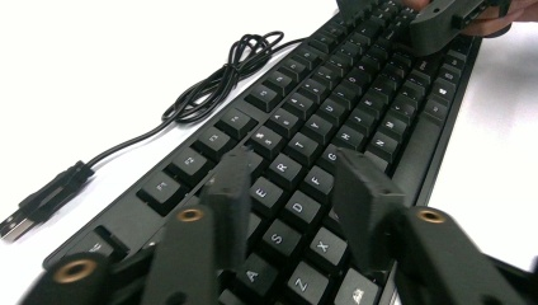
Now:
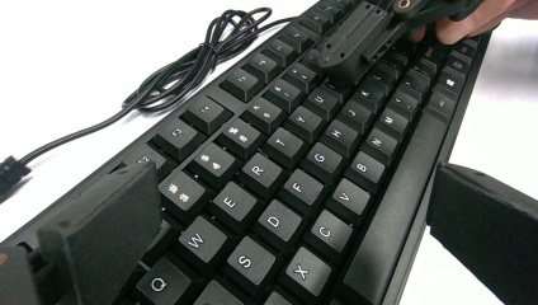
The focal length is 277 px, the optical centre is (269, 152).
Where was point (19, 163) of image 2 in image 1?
[87, 166]
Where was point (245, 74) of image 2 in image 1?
[266, 89]
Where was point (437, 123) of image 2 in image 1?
[432, 126]
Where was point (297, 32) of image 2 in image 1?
[307, 52]
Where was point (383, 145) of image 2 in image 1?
[386, 145]
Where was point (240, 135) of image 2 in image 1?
[265, 139]
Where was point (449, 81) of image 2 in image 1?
[442, 90]
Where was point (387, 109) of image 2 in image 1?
[388, 116]
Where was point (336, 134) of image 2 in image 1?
[345, 137]
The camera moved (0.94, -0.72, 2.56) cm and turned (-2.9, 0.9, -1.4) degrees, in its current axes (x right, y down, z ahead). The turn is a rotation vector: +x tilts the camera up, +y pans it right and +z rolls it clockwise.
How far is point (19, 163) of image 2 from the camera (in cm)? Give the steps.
Same point in image 1: (87, 166)
Lens distortion: small
Corrected for the turn = (87, 166) rotated by (2.9, -0.9, 1.4) degrees = (81, 147)
Parallax in x = 81 − 19 = 62 px
Pixels from centre = 81 − 269 = -188 px
Depth = (focal length × move right − pixels from centre × move ahead) / parallax = (277 × 0.94 − (-188) × 2.56) / 62 = (260.38 − (-481.28)) / 62 = 741.66 / 62 = 12.0 cm
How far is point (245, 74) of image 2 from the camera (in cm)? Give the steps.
Same point in image 1: (266, 89)
Lens distortion: small
Corrected for the turn = (266, 89) rotated by (2.9, -0.9, 1.4) degrees = (263, 74)
Parallax in x = 263 − 245 = 18 px
Pixels from centre = 263 − 269 = -6 px
Depth = (focal length × move right − pixels from centre × move ahead) / parallax = (277 × 0.94 − (-6) × 2.56) / 18 = (260.38 − (-15.36)) / 18 = 275.74 / 18 = 15.3 cm
